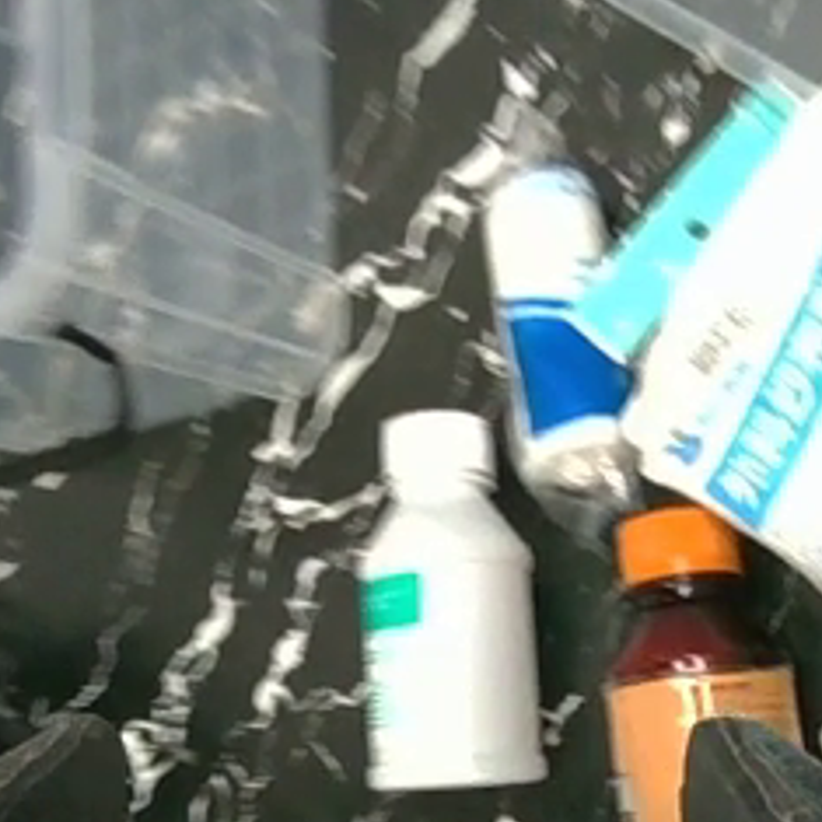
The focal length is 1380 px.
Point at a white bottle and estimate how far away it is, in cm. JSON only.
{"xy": [452, 697], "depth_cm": 34.7}
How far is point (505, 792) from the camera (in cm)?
38.5
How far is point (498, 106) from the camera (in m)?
0.409
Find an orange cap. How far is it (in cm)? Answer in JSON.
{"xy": [676, 540], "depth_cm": 32.3}
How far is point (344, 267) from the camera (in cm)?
43.8
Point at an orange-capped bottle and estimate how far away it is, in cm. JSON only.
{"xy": [694, 662], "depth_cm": 31.0}
